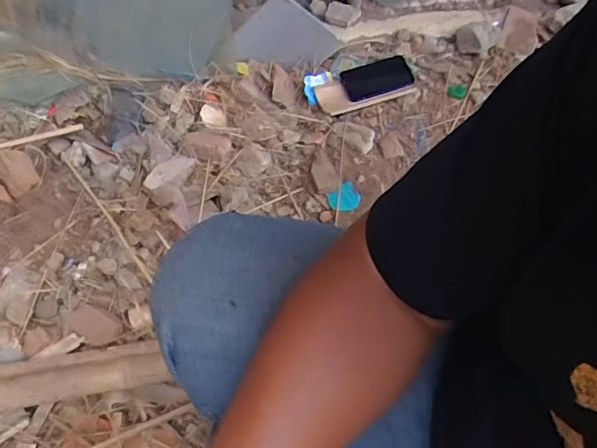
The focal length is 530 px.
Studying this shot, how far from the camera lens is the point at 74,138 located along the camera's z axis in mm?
1001

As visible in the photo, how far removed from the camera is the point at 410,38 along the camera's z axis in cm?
110.9

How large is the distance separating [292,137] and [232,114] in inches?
5.11

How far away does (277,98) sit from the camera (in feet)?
3.458

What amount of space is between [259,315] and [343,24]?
2.846ft

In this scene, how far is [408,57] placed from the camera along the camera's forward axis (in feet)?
3.606

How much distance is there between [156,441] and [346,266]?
0.510m

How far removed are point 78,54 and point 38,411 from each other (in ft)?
2.221

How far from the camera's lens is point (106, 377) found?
0.713m

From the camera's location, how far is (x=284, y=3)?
0.947 m

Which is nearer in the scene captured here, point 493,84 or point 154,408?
point 154,408

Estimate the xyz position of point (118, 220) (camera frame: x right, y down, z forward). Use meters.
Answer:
(-0.292, -0.006, 0.856)

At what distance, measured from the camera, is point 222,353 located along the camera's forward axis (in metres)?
0.416

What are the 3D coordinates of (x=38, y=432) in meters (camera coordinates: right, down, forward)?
(-0.353, 0.284, 0.720)

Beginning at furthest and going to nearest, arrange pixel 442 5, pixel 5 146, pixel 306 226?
pixel 442 5 > pixel 5 146 > pixel 306 226

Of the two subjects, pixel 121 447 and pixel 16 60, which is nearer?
pixel 121 447

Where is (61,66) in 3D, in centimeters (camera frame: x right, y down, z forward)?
(-45.6, -30.4, 101.8)

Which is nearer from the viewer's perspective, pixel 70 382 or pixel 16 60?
pixel 70 382

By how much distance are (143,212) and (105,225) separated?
66 millimetres

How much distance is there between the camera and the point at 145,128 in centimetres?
100.2

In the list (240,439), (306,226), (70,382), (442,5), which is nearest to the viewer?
(240,439)

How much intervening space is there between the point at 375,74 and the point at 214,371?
0.803m

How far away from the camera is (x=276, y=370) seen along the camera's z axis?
35.1cm
